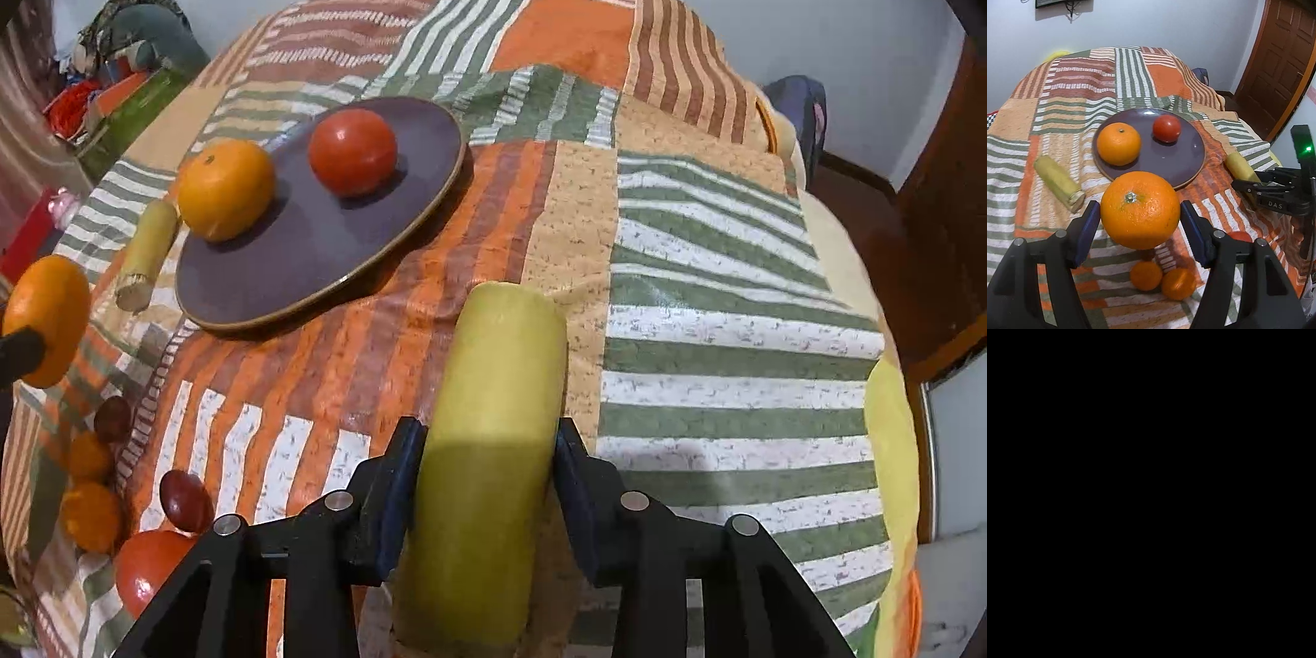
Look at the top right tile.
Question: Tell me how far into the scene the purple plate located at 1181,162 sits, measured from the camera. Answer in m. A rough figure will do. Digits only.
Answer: 0.25

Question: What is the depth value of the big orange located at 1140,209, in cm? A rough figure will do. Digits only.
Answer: 10

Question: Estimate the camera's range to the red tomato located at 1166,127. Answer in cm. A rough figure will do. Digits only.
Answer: 25

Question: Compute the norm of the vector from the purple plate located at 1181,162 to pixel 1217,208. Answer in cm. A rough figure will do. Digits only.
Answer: 9

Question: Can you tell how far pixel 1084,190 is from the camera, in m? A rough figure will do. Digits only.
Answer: 0.20

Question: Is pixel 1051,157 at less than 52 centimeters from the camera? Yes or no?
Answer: Yes

